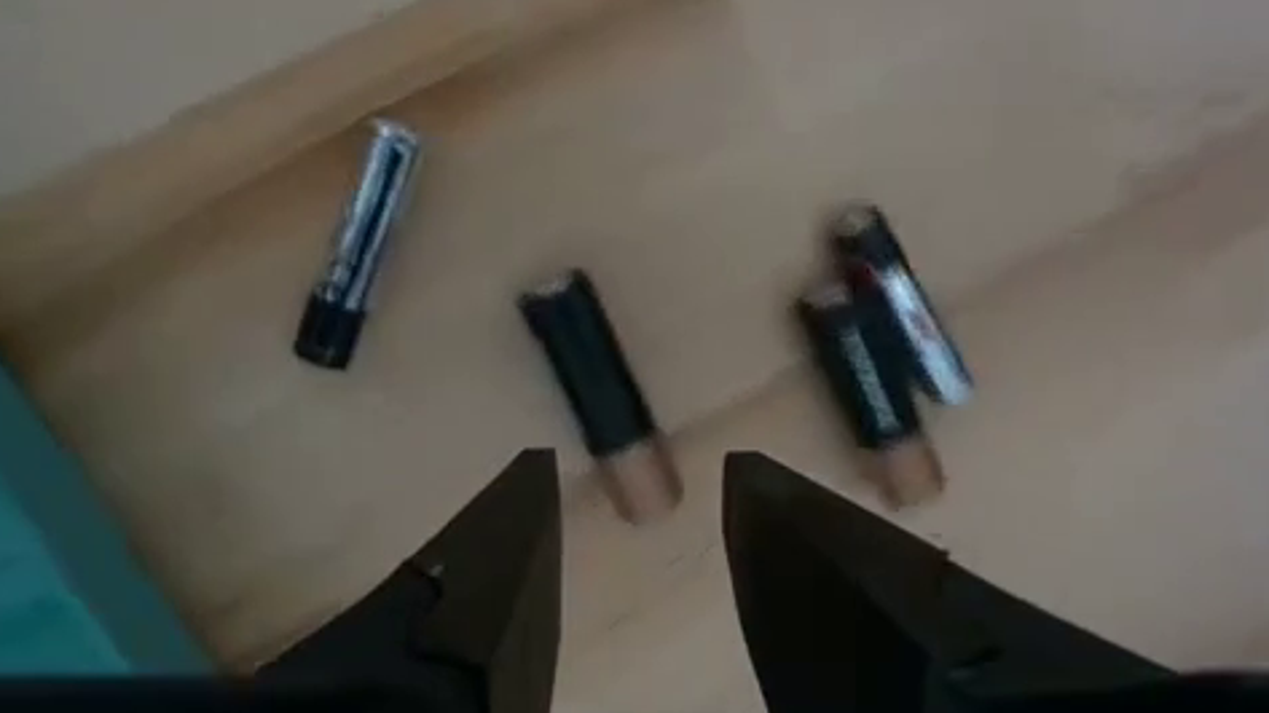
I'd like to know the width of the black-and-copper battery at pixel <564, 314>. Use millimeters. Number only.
12
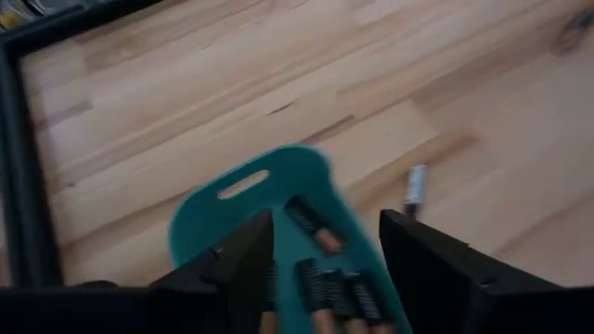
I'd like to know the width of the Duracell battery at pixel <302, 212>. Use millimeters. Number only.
16
